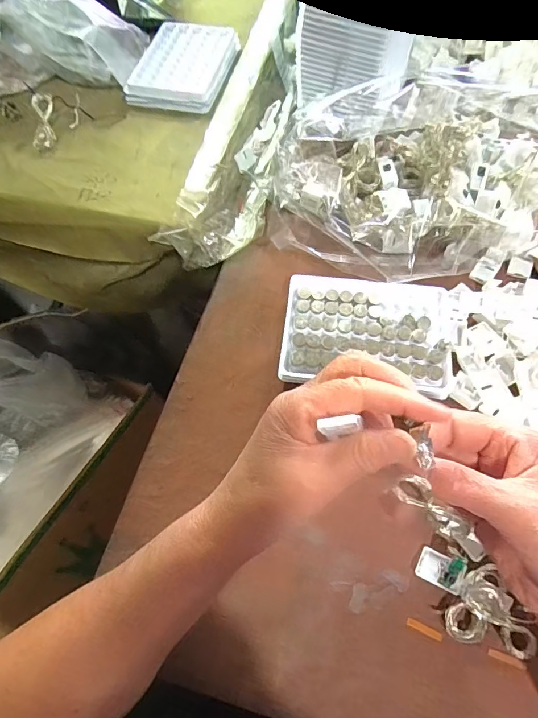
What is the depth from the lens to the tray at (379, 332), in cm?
34.4
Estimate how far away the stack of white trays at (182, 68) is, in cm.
47.8
